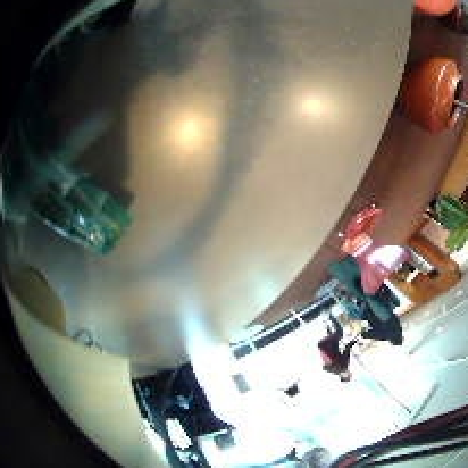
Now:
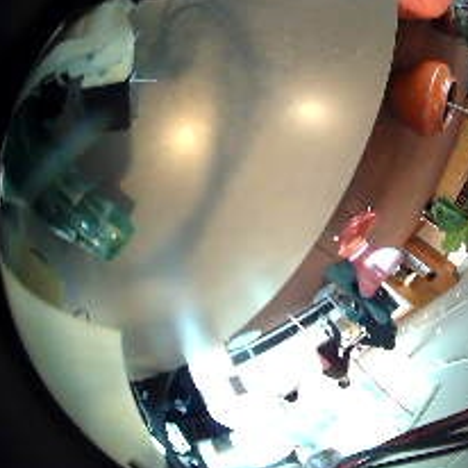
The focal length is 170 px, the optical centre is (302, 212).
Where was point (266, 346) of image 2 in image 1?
[269, 340]
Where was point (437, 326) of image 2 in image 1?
[438, 324]
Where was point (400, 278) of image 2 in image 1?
[403, 275]
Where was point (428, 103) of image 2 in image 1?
[434, 100]
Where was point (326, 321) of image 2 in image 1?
[327, 316]
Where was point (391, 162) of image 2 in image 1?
[397, 159]
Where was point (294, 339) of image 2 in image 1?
[296, 334]
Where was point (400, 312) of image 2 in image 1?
[402, 309]
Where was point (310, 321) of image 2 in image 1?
[311, 316]
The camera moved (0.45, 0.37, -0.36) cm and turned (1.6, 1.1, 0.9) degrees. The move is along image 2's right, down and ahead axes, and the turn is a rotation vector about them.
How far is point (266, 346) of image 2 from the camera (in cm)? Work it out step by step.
In image 1: (269, 340)
Lens distortion: too large to triangulate
Estimated depth: about 262.5 cm
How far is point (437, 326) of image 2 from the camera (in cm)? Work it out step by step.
In image 1: (438, 324)
Lens distortion: too large to triangulate
Estimated depth: about 396.2 cm
